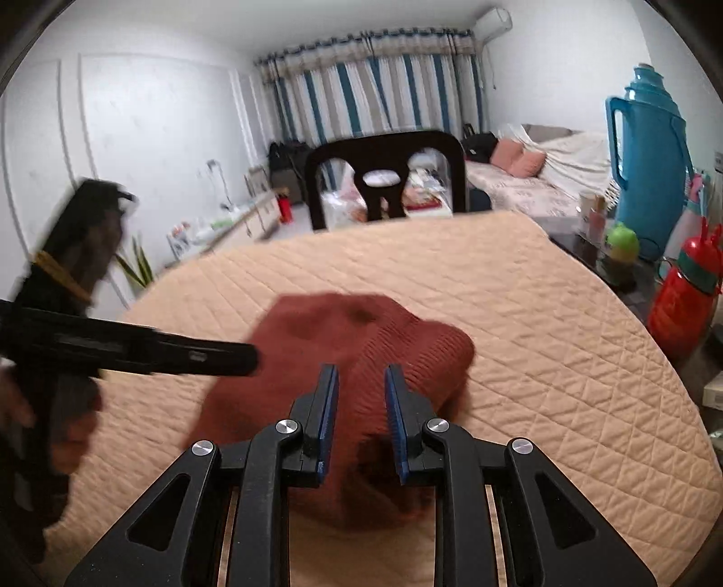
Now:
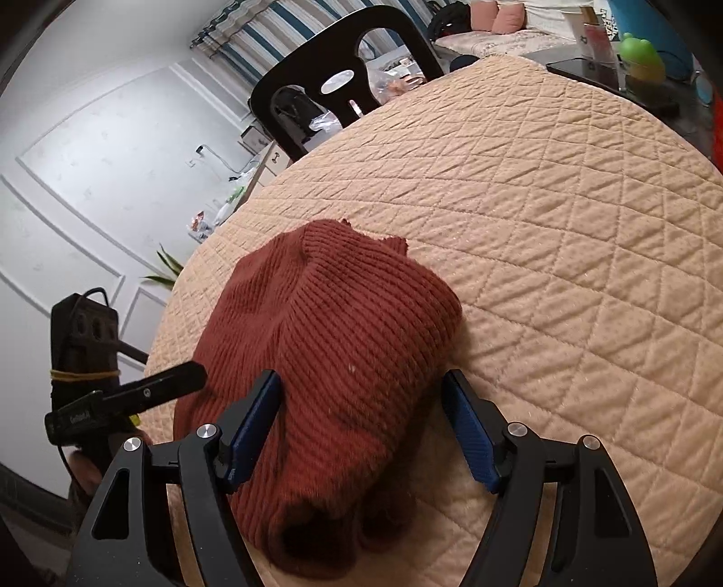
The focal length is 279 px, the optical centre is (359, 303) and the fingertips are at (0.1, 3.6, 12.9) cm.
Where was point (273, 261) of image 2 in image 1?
[326, 308]
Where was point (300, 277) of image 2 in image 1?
[362, 329]
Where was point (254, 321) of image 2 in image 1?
[311, 346]
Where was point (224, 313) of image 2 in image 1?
[274, 329]
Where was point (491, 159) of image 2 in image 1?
[495, 296]
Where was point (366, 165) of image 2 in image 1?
[398, 264]
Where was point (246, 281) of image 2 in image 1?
[299, 314]
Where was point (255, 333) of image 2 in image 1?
[315, 356]
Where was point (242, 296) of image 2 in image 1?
[294, 324]
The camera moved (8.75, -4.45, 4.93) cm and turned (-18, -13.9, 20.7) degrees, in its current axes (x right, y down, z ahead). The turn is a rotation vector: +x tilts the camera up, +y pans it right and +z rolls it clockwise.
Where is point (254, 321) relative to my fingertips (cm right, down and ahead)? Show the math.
In image 1: (311, 346)
Lens distortion: small
Without the rotation = (311, 346) rotated by (18, 13.9, -20.7) degrees = (381, 261)
Shift in x = 381 − 254 = 127 px
Pixels from centre = 381 − 359 = 22 px
Depth = (focal length × move right − pixels from centre × move ahead) / shift = (279 × 8.75 − 22 × 4.93) / 127 = (2441.25 − 108.46) / 127 = 2332.79 / 127 = 18.4 cm
Right of the camera ≈ -7.2 cm
Down from the camera ≈ 1.2 cm
Offset = (right, down, depth) − fingertips = (-7.2, 1.2, 18.4) − (0.1, 3.6, 12.9) = (-7.3, -2.4, 5.5) cm
Between the fingers? no
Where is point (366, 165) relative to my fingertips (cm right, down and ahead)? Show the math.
In image 1: (398, 264)
Lens distortion: small
Without the rotation = (398, 264) rotated by (18, 13.9, -20.7) degrees = (441, 135)
Shift in x = 441 − 366 = 75 px
Pixels from centre = 441 − 359 = 82 px
Depth = (focal length × move right − pixels from centre × move ahead) / shift = (279 × 8.75 − 82 × 4.93) / 75 = (2441.25 − 404.26) / 75 = 2036.99 / 75 = 27.2 cm
Right of the camera ≈ 0.7 cm
Down from the camera ≈ -14.8 cm
Offset = (right, down, depth) − fingertips = (0.7, -14.8, 27.2) − (0.1, 3.6, 12.9) = (0.6, -18.4, 14.3) cm
Between the fingers? no
